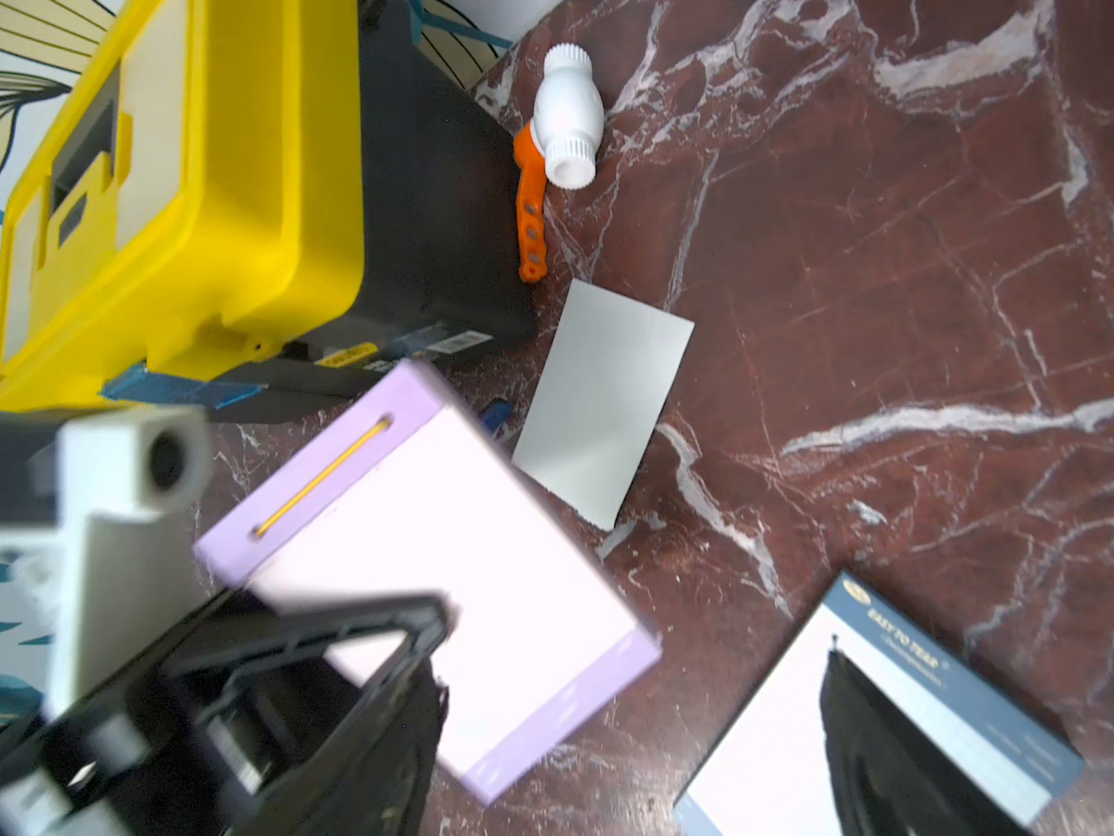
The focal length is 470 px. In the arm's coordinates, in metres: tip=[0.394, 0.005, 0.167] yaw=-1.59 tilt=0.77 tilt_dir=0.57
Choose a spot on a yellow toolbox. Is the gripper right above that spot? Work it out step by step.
Yellow toolbox: at (186, 181)
Going straight down, the gripper lands at: (780, 567)
Gap right in the image ≈ -0.163 m
Gap up in the image ≈ 0.136 m
Image right, in the arm's axes = (cos(yaw), sin(yaw)) = (cos(-1.59), sin(-1.59)) = (-0.019, -1.000)
Image up, in the arm's axes = (-sin(yaw), cos(yaw)) = (1.000, -0.019)
Move = gap right × image right + gap up × image up = -0.163 × (-0.019, -1.000) + 0.136 × (1.000, -0.019) = (0.139, 0.160) m
Target = tip + move = (0.394, 0.005) + (0.139, 0.160) = (0.533, 0.165) m
Length of the move = √(0.139² + 0.160²) = 0.212 m
Lined up (within 0.02 m)? 0.212 ≥ 0.02, so no
